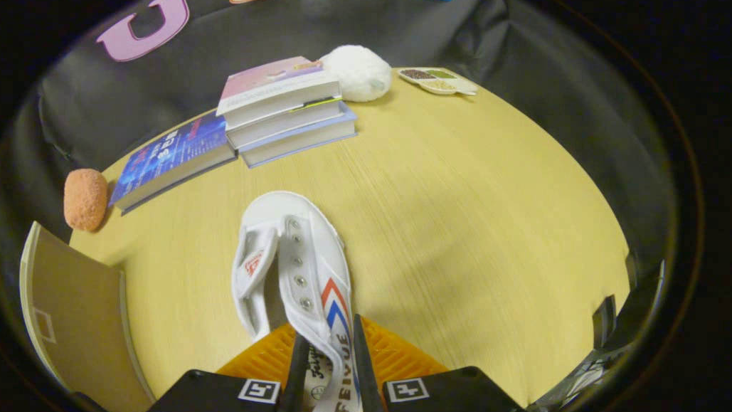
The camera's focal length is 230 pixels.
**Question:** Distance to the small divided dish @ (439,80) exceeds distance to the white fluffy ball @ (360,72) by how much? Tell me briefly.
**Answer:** About 14.2 centimeters.

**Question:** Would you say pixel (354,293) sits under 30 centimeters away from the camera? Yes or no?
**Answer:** yes

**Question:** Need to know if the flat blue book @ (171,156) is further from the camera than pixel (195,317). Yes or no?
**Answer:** yes

